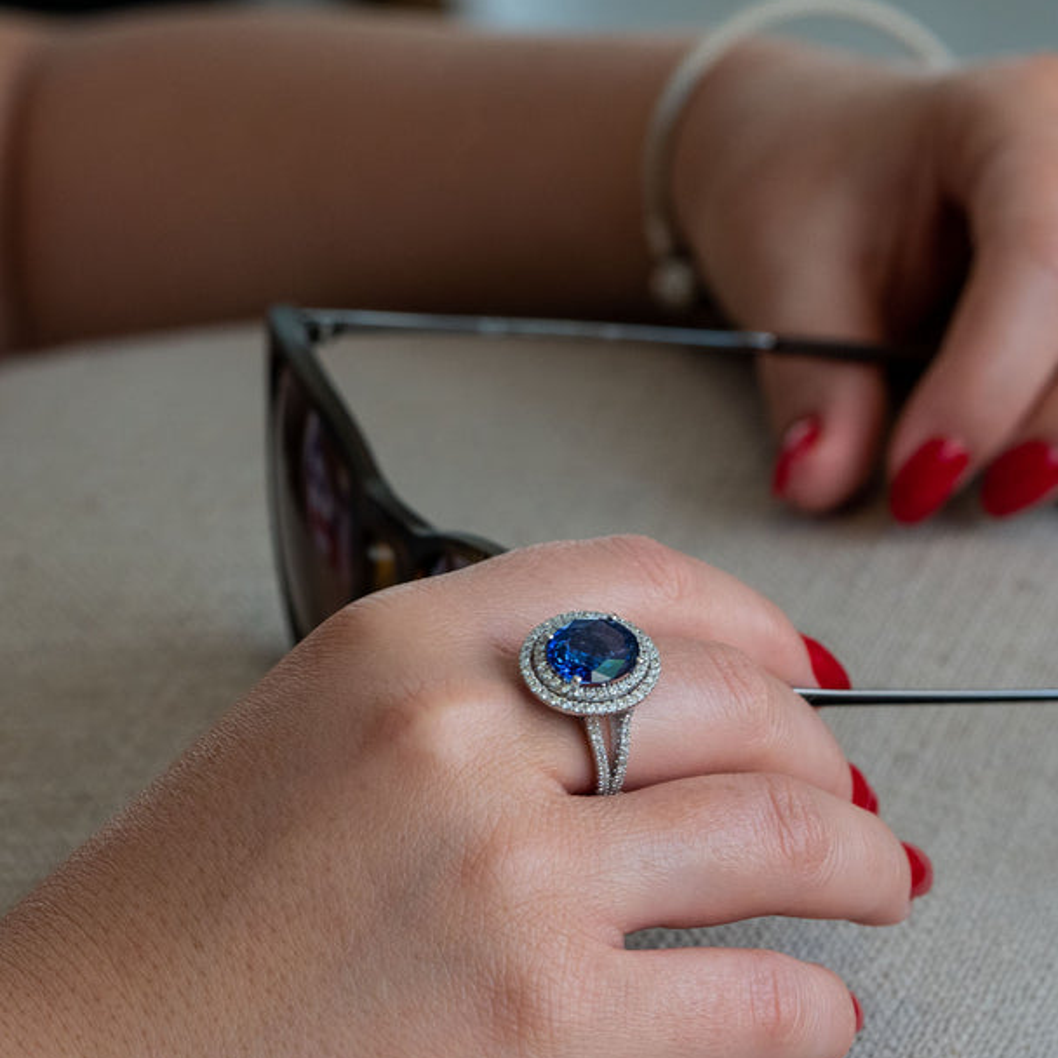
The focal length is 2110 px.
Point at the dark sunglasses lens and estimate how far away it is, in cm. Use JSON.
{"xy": [310, 510], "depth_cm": 32.7}
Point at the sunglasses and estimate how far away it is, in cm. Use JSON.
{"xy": [350, 482], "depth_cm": 31.1}
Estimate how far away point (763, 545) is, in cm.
35.9
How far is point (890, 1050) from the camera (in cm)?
27.4
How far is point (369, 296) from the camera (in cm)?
47.7
